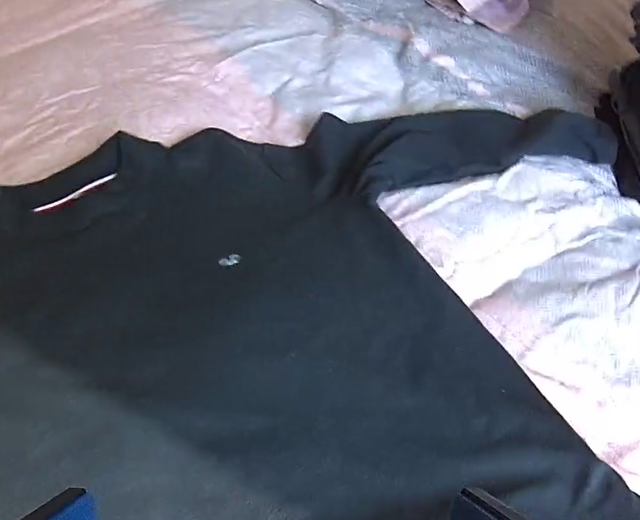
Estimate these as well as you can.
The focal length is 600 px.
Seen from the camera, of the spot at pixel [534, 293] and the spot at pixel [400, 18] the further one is the spot at pixel [400, 18].
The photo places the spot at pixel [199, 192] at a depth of 0.636 m.
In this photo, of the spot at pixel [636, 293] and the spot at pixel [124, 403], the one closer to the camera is the spot at pixel [124, 403].
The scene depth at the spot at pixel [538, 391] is 0.484 m.
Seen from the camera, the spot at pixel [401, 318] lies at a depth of 0.527 m.
